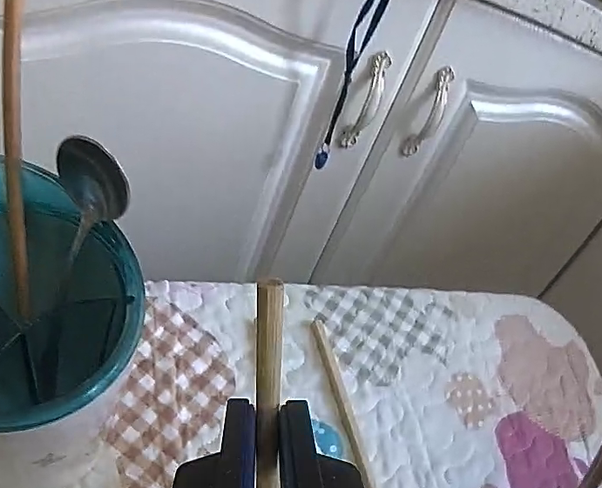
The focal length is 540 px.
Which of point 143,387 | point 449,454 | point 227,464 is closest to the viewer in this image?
point 227,464

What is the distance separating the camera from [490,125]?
1.820 ft

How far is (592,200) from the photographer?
69.9 centimetres

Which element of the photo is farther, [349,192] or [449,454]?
[349,192]

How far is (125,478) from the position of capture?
0.261 metres

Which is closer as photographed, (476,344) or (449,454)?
(449,454)

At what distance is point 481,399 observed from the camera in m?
0.383

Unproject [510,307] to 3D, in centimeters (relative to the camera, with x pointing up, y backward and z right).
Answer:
(-5.6, -47.1, 19.5)

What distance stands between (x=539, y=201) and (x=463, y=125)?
0.680 feet

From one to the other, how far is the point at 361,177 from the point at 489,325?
21.2 centimetres

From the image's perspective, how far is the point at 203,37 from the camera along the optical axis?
40.8cm

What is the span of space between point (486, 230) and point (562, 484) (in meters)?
0.405

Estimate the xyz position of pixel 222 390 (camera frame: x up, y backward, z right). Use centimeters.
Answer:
(-9.1, -32.2, -4.8)

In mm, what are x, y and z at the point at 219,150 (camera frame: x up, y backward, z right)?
(89, -495, -75)

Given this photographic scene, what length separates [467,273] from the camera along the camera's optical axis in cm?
76.2

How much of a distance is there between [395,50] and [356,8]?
6.0 centimetres

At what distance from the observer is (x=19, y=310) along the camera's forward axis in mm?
231

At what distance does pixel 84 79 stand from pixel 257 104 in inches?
6.02

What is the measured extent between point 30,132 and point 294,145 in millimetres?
247

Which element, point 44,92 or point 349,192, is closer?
point 44,92

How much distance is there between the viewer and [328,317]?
39.2cm

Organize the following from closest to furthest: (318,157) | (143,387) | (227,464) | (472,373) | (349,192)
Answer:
(227,464) → (143,387) → (472,373) → (318,157) → (349,192)

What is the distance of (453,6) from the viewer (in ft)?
1.424
